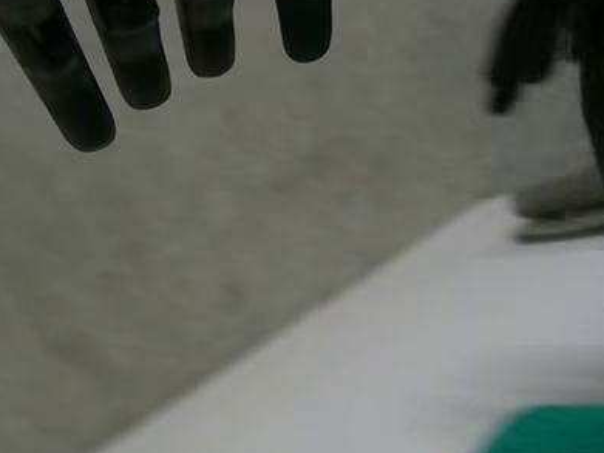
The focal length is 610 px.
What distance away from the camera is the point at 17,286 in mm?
585

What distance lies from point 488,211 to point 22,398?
61.9 cm

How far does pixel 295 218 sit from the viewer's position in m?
0.76

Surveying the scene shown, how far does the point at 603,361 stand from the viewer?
0.35 meters

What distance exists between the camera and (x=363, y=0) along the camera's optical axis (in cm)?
85.4

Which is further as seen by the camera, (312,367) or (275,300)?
(275,300)

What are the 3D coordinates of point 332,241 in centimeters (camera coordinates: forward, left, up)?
(78.3, -4.0, -2.1)

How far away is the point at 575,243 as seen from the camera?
556mm

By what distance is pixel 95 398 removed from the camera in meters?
0.61

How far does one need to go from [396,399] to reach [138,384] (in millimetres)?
324

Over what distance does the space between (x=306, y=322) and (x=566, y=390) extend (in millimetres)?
408

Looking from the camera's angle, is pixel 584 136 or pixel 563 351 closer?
pixel 563 351

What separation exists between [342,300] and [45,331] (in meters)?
0.33

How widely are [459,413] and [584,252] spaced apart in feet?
0.79

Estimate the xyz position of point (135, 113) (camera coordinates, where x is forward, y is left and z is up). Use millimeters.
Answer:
(667, 178, 120)

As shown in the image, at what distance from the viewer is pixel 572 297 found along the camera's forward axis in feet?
1.48

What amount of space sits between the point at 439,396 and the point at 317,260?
1.272ft

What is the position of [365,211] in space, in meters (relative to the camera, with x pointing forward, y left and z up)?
(0.816, -0.085, 0.019)

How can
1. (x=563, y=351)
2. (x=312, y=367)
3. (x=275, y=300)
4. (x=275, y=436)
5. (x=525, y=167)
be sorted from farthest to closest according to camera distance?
(x=525, y=167)
(x=275, y=300)
(x=312, y=367)
(x=275, y=436)
(x=563, y=351)

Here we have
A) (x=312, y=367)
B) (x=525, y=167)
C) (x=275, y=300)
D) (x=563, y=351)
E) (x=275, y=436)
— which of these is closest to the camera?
(x=563, y=351)

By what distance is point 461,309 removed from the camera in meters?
0.53

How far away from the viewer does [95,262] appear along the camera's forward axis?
2.051ft
